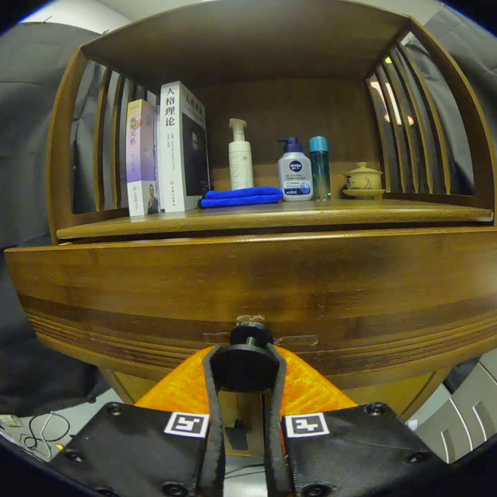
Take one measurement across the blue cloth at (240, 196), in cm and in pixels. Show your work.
True size ≈ 13.4 cm
Edges: (200, 200), (282, 193)
Size in the image = √((282 - 200)² + (200 - 193)²) = 82 px
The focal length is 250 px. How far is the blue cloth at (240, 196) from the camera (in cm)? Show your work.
Distance = focal length × true size / size in the image = 250 × 13.4 / 82 = 40.9 cm
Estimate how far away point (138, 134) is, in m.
0.333
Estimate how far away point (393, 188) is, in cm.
45.0
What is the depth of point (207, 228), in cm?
22.9
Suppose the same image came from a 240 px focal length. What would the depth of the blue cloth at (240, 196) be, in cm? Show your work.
Distance = focal length × true size / size in the image = 240 × 13.4 / 82 = 39.2 cm
